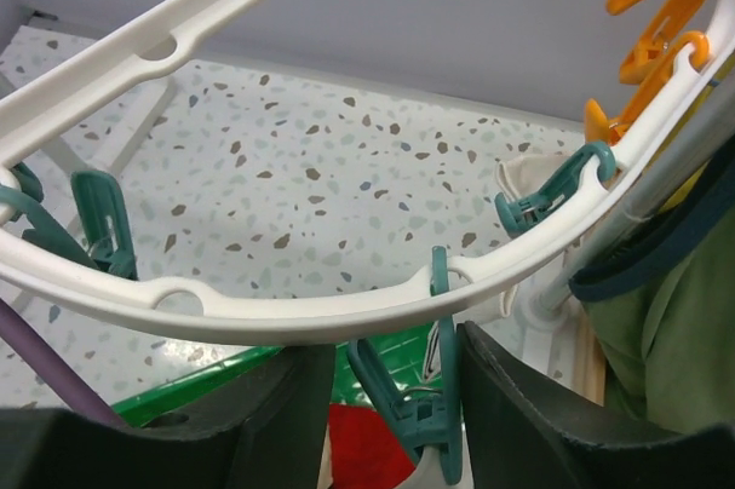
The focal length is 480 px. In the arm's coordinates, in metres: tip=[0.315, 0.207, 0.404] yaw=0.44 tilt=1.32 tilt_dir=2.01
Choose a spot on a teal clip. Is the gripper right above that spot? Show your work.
Teal clip: pixel (426, 419)
Where the gripper would land: (392, 331)
Error right in the image ≈ 0.010 m
Error up in the image ≈ -0.027 m
Image right, in the arm's axes = (cos(yaw), sin(yaw)) = (cos(0.44), sin(0.44)) = (0.905, 0.426)
Image up, in the arm's axes = (-sin(yaw), cos(yaw)) = (-0.426, 0.905)
Move = error right × image right + error up × image up = 0.010 × (0.905, 0.426) + (-0.027) × (-0.426, 0.905) = (0.021, -0.020) m
Goal = tip + move = (0.315, 0.207) + (0.021, -0.020) = (0.336, 0.187) m
Length of the move = √(0.021² + (-0.020)²) = 0.029 m
Lined up (within 0.02 m)? 0.029 ≥ 0.02, so no
